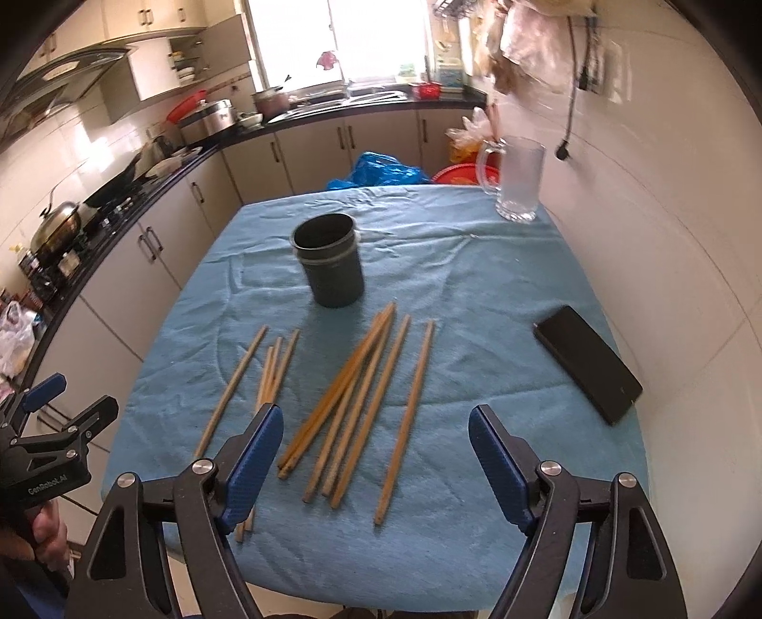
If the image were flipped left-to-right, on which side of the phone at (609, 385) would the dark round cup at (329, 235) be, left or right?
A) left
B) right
B) right
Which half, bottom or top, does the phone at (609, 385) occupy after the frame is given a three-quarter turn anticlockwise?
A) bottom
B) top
A) bottom
